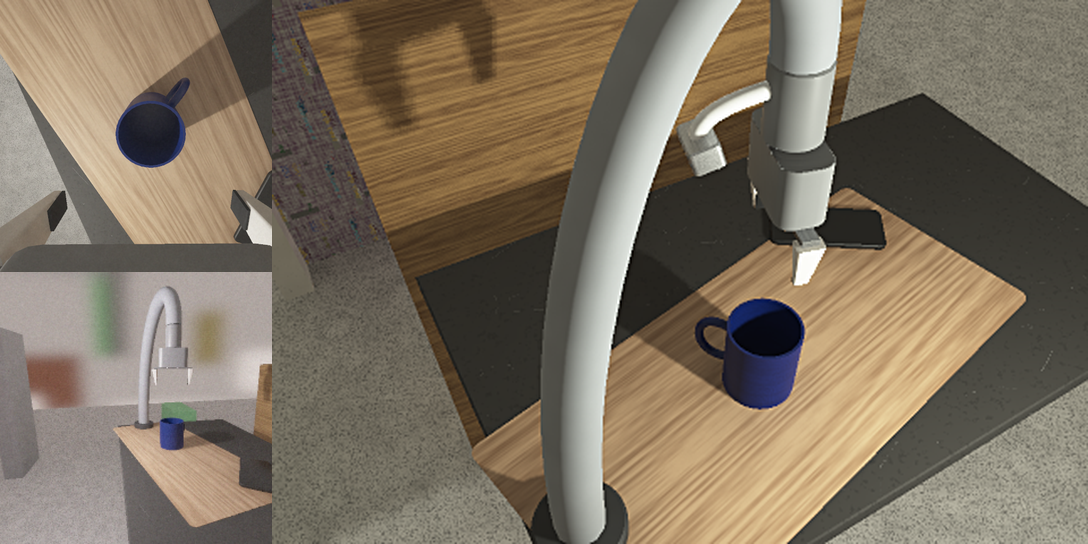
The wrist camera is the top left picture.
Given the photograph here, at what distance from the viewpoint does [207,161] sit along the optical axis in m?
0.337

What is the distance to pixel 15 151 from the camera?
120.2 centimetres

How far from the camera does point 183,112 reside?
1.037 ft

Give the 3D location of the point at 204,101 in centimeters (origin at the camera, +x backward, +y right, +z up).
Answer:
(-30.8, 10.5, 5.2)

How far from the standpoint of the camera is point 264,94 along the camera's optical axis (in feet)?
0.977

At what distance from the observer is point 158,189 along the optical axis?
360mm

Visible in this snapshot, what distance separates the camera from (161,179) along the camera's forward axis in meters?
0.354

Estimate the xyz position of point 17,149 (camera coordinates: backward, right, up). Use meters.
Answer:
(-1.198, -0.643, -0.075)

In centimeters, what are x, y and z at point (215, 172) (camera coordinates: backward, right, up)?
(-34.2, 13.4, -6.1)

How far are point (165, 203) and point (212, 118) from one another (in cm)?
16.8

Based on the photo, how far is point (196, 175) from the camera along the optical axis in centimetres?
34.6

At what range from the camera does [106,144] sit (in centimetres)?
34.2

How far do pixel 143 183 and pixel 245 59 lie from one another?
0.249m

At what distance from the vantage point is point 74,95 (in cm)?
32.2
